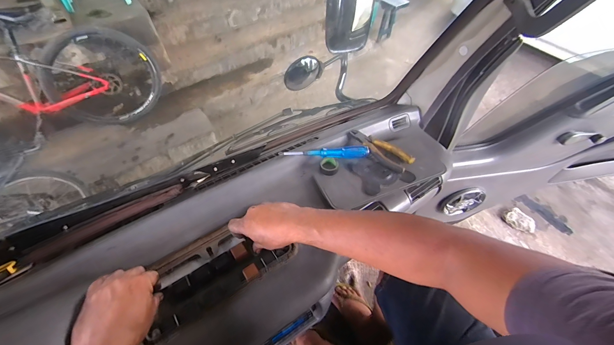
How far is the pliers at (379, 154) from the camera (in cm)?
61.5
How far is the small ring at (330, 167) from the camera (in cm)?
58.6
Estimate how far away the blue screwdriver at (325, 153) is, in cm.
60.5
